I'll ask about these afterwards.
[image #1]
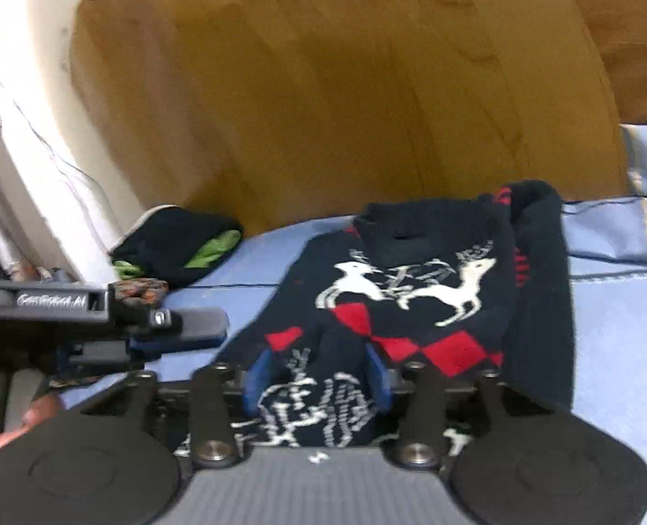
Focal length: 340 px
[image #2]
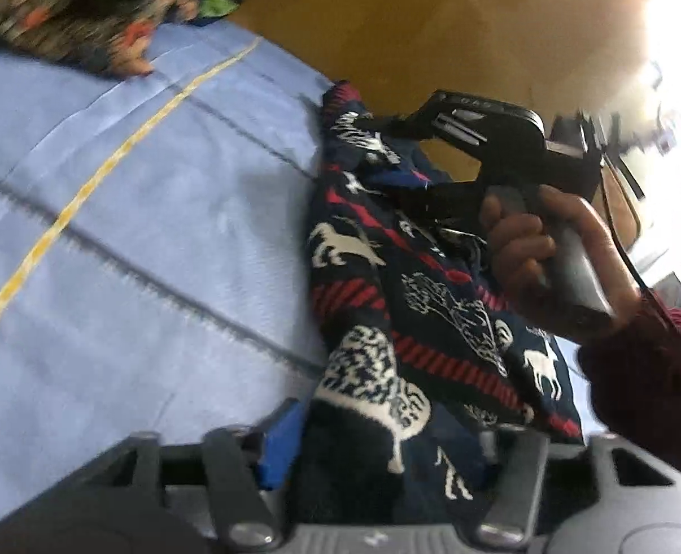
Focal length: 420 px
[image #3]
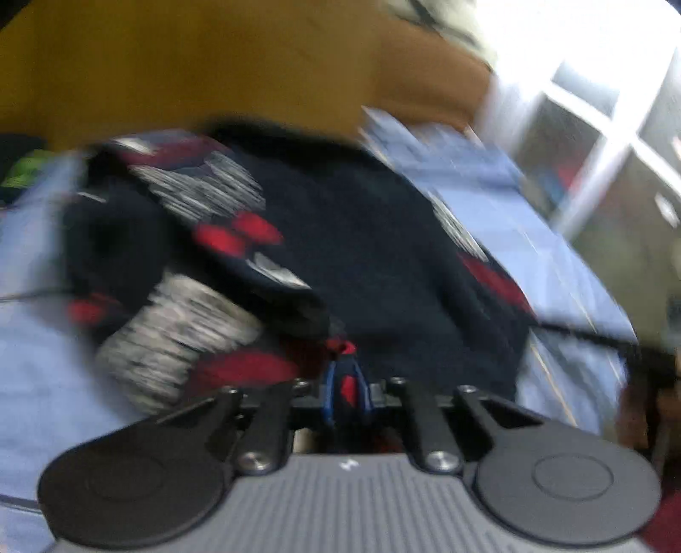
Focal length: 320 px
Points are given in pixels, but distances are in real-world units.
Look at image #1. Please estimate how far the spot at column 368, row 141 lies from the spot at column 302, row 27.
~16.6 centimeters

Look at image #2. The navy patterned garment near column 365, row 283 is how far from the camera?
The depth is 22.6 centimeters.

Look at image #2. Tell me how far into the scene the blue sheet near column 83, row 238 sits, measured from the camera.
Its depth is about 15.2 centimeters.

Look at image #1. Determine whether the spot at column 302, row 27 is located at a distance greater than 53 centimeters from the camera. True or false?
false

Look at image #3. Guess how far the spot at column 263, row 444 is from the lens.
Estimated at 6.6 centimeters.

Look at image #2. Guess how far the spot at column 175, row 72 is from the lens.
Maybe 28.6 centimeters.

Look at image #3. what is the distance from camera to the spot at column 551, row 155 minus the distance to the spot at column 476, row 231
The spot at column 551, row 155 is farther by 19.8 centimeters.

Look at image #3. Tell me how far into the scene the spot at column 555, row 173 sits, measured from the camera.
Close to 59.8 centimeters.

